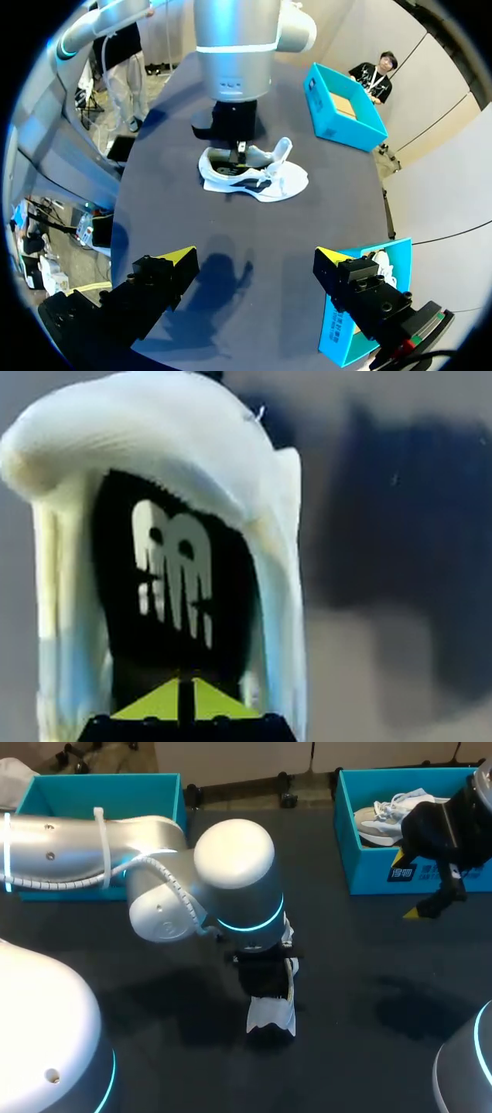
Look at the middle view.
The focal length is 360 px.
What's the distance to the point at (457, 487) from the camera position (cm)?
16.6 cm
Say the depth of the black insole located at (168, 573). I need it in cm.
12.7 cm
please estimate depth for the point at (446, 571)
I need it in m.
0.175 m
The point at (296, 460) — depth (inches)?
6.2 in
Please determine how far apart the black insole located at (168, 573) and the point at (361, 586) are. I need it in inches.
3.9 in
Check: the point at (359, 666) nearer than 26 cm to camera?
yes
